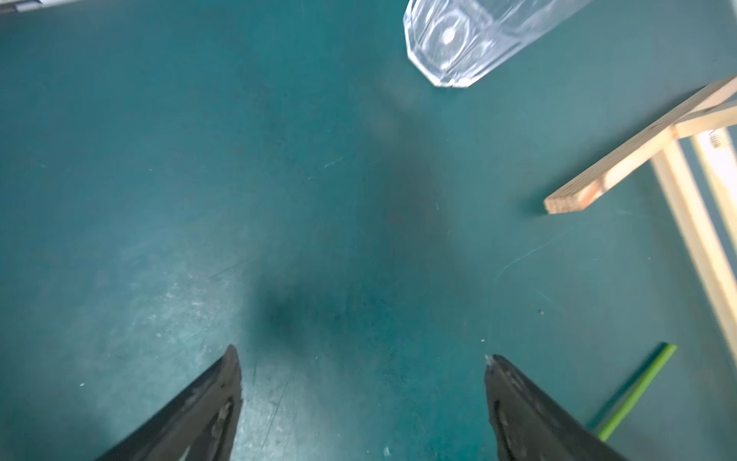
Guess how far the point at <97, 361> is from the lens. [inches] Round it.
About 5in
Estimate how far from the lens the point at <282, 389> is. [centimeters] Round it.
About 16cm
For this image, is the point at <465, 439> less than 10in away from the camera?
Yes
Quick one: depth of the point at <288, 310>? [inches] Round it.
About 6in
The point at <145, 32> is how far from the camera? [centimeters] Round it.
About 16cm
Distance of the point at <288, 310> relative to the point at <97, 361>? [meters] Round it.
About 0.10m
